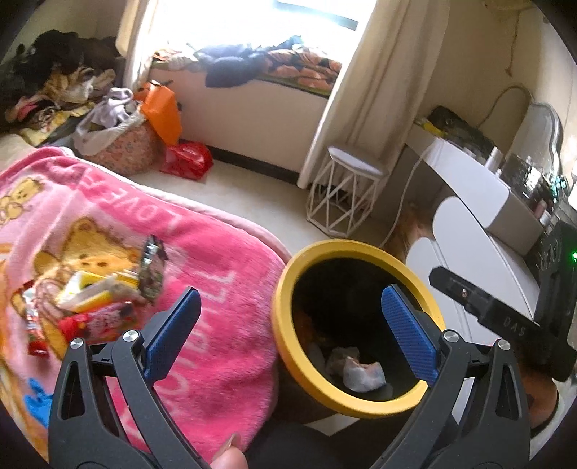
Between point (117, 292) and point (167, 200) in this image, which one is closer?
point (117, 292)

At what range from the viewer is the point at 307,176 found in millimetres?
1216

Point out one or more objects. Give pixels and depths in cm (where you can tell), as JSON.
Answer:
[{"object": "pink blanket", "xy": [202, 274], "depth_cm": 26.2}, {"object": "white wire stool", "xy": [346, 195]}, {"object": "orange bag", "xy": [162, 112], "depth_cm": 106.6}]

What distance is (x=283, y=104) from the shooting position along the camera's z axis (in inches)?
48.09

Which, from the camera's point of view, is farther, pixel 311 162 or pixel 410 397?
pixel 311 162

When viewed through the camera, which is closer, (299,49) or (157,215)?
(157,215)

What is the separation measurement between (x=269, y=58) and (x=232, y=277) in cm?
136.4

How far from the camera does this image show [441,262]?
0.60 meters

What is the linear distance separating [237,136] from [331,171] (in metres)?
0.75

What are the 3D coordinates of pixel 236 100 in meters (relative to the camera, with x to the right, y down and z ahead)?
(-0.339, -0.839, 1.245)

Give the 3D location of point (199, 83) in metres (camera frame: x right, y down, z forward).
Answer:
(-0.603, -0.993, 1.187)

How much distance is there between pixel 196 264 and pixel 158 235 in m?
0.08

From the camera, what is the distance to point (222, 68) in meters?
1.07

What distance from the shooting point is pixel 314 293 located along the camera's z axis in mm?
357

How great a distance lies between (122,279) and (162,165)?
52.90 inches

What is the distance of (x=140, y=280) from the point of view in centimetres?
18.5

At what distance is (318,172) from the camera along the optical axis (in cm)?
117.9

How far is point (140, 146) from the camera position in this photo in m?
1.07
